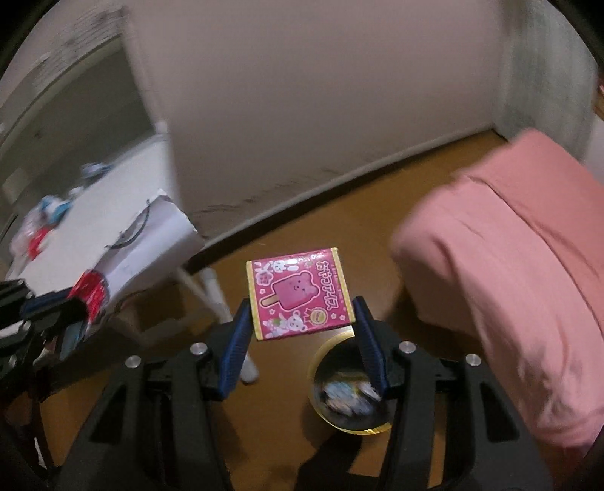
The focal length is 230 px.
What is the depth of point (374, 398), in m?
0.561
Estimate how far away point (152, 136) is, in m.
0.389
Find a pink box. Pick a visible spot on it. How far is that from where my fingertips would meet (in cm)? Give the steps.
Where the fingertips would meet: pixel (304, 312), depth ≈ 12.9 cm
Pink box: pixel (298, 294), depth ≈ 10.9 cm
Ahead = object depth - fingertip depth = 10.9 - 12.9 = -2.0 cm
Right of the fingertips ≈ -0.3 cm
Down from the fingertips ≈ -1.5 cm
Distance = √(ahead² + right² + down²) = √((-2.0)² + (-0.3)² + (-1.5)²) = 2.5 cm
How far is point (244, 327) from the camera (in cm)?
9.2
